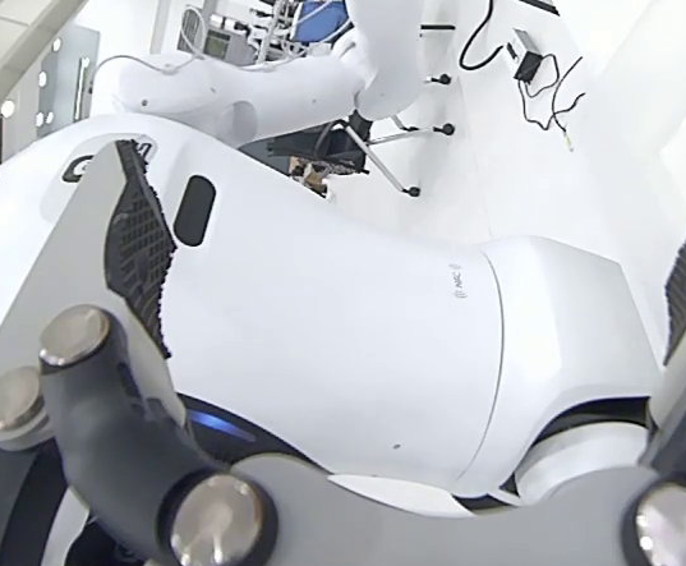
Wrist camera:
Range to the spot at (x=242, y=266)? Round it.
Approx. 0.48 meters
Range to the spot at (x=148, y=245)? Round it.
Approx. 0.12 meters
Range to the spot at (x=560, y=538)? Round it.
Approx. 0.06 meters
Range to the spot at (x=47, y=1)? Round it.
Approx. 5.69 meters
Range to the spot at (x=641, y=97)? Round it.
Approx. 0.53 meters
Range to the spot at (x=507, y=219)? Round it.
Approx. 2.67 meters
Can you tell how far the spot at (x=133, y=240) is from the camera? Round it.
Approx. 0.12 meters
